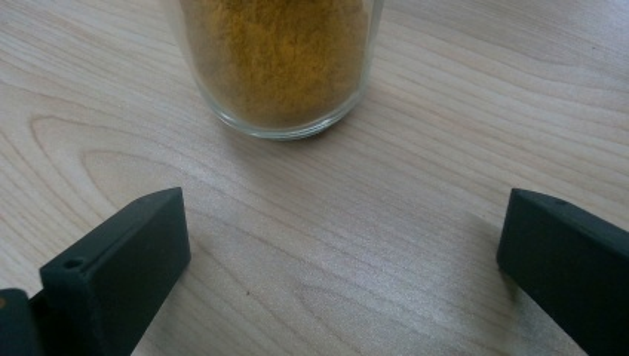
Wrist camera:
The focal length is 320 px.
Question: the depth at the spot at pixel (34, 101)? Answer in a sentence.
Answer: It's 8.9 cm away.

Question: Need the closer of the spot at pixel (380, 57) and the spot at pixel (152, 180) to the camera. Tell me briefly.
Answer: the spot at pixel (152, 180)

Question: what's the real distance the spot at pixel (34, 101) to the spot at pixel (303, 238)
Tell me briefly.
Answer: roughly 8.5 cm

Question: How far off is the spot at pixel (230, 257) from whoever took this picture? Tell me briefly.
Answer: Roughly 7.0 cm from the viewpoint.

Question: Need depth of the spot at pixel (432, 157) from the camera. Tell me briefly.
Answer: Close to 8.2 cm.

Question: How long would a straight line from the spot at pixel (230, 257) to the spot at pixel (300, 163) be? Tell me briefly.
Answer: Around 2.8 cm, point to point.

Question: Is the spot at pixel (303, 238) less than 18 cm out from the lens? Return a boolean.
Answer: true

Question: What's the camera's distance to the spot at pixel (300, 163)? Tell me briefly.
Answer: 8.1 cm or so.

